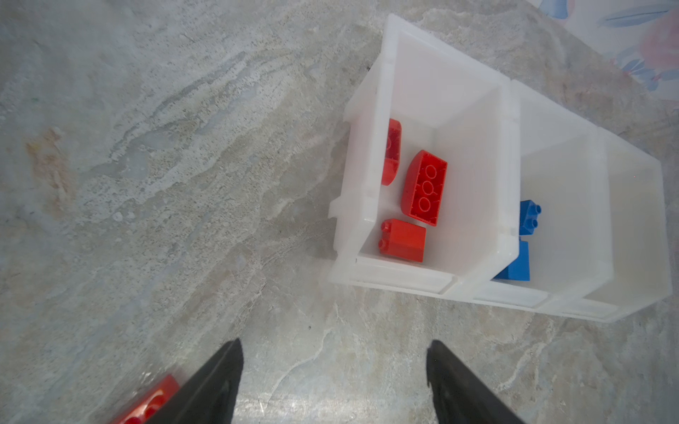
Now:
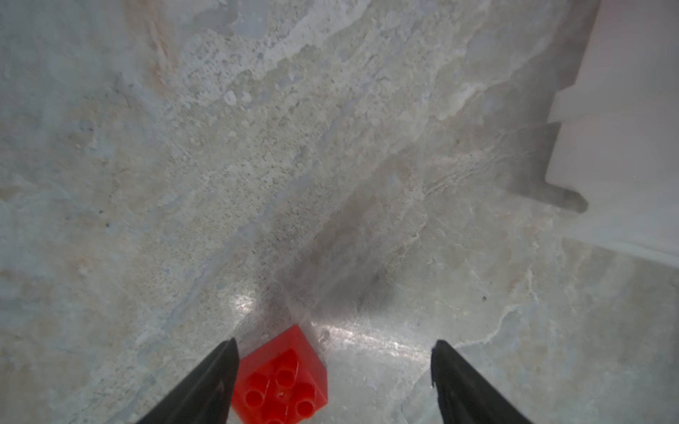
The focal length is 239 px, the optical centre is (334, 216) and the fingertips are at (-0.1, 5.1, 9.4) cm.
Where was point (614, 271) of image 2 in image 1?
[384, 296]
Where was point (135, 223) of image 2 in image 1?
[21, 316]
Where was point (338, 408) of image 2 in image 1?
out of view
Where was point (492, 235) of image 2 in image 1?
[309, 285]
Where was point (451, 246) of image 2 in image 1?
[284, 296]
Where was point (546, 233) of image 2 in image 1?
[341, 278]
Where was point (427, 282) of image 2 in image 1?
[270, 323]
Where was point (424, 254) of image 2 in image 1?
[266, 304]
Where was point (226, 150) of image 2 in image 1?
[113, 251]
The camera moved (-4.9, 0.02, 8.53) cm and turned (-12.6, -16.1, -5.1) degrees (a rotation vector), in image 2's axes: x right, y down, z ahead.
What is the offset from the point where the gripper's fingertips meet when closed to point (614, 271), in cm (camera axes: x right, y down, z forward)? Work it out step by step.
In image 1: (384, 296)
Lens distortion: small
Corrected for the turn = (384, 296) rotated by (12.6, 16.1, 5.1) degrees = (450, 253)
Shift in x = 450 − 614 = -164 px
Pixels from centre = 450 − 334 = 116 px
Depth = (focal length × move right − pixels from centre × move ahead) ÷ shift = (239 × (-4.9) − 116 × 8.53) ÷ (-164) = (-1171.1 − 989.48) ÷ (-164) = -2160.58 ÷ (-164) = 13.2 cm
Right of the camera ≈ 15.5 cm
Down from the camera ≈ 2.8 cm
From the fingertips = (right, down, depth) − fingertips = (15.5, 2.8, 13.2) − (-0.1, 5.1, 9.4) = (15.6, -2.3, 3.8) cm
Between the fingers? no
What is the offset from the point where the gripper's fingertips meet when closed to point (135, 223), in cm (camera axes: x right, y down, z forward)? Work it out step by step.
In image 1: (21, 316)
Lens distortion: small
Corrected for the turn = (21, 316) rotated by (12.6, 16.1, 5.1) degrees = (162, 225)
Shift in x = 162 − 135 = 27 px
Pixels from centre = 162 − 334 = -172 px
Depth = (focal length × move right − pixels from centre × move ahead) ÷ shift = (239 × (-4.9) − (-172) × 8.53) ÷ 27 = (-1171.1 − (-1467.16)) ÷ 27 = 296.06 ÷ 27 = 11.0 cm
Right of the camera = (x − centre x) × depth ÷ focal length = (135 − 334) × 11.0 ÷ 239 = -9.2 cm
Down from the camera = (y − centre y) × depth ÷ focal length = (223 − 216) × 11.0 ÷ 239 = 0.3 cm
From the fingertips = (right, down, depth) − fingertips = (-9.2, 0.3, 11.0) − (-0.1, 5.1, 9.4) = (-9.1, -4.8, 1.6) cm
Between the fingers? no
